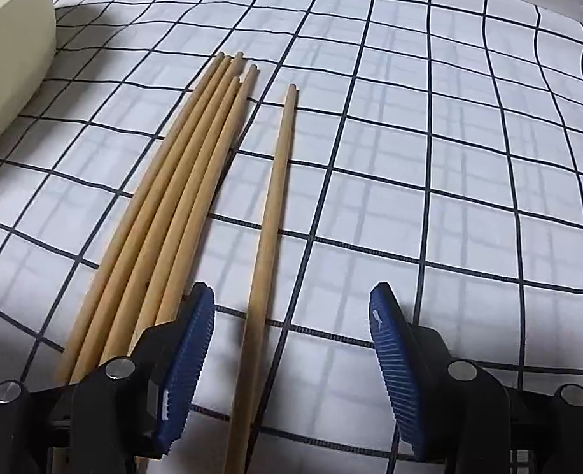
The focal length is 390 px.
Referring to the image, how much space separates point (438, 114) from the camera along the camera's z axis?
0.20 metres

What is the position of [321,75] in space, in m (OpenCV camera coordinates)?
(0.019, -0.098, 0.223)

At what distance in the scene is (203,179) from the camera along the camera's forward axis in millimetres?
175

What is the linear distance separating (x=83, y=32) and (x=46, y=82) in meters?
0.07

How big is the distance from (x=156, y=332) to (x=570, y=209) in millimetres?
200

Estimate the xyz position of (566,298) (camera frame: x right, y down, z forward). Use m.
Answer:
(0.123, 0.030, 0.143)

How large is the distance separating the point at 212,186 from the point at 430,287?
10.4 centimetres

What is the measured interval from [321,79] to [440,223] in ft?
0.38

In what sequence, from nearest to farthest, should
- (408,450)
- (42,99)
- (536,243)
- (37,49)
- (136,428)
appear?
(136,428)
(408,450)
(536,243)
(37,49)
(42,99)

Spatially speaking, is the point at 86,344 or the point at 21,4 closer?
the point at 86,344

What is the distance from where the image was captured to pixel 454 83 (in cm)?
22.3

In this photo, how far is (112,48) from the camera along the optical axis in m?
0.25

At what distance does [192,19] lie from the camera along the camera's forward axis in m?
0.26

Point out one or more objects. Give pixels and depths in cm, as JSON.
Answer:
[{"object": "single chopstick", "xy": [273, 204], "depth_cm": 17.1}]

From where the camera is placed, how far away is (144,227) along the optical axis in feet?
0.53

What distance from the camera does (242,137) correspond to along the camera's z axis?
0.19m

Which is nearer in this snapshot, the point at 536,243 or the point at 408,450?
the point at 408,450

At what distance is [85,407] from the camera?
6.5 centimetres
